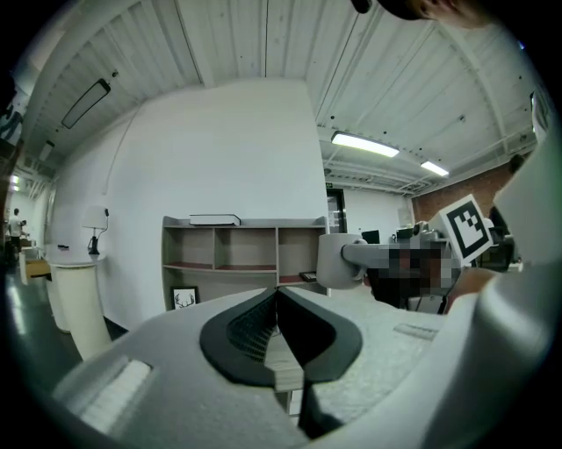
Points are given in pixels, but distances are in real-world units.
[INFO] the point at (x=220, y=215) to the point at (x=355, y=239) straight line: 0.550 metres
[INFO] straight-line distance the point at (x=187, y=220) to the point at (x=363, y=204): 4.411 metres
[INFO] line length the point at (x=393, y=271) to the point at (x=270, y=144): 0.961 metres
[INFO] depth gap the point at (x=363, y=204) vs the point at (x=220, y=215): 3.141 metres
